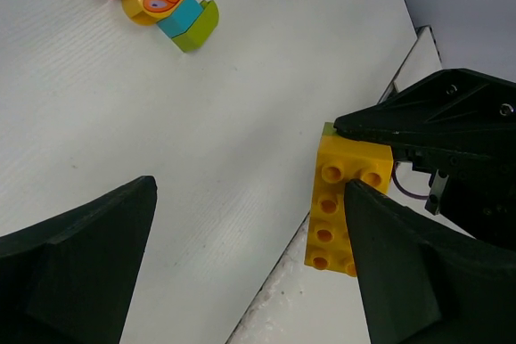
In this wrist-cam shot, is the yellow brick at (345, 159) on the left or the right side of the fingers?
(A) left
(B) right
B
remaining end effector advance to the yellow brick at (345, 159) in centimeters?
0.5 centimetres
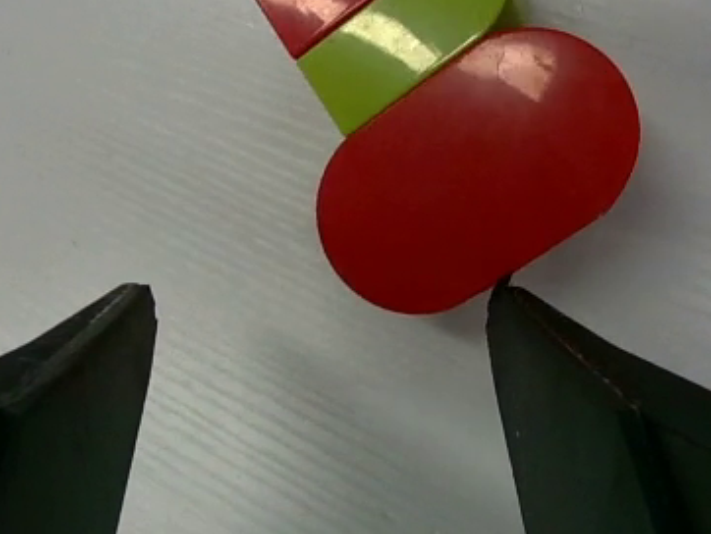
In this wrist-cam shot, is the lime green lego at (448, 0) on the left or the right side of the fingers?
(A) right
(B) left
A
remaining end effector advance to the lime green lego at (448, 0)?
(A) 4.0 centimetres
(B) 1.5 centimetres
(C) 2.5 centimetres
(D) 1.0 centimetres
A
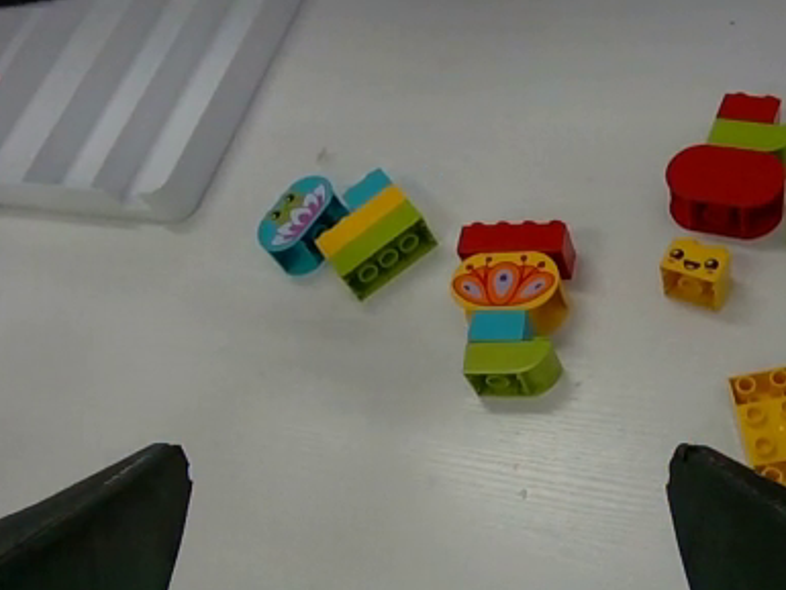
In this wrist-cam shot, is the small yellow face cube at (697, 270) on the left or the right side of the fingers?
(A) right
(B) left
A
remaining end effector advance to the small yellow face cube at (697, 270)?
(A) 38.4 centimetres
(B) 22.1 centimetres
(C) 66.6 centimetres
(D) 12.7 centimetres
B
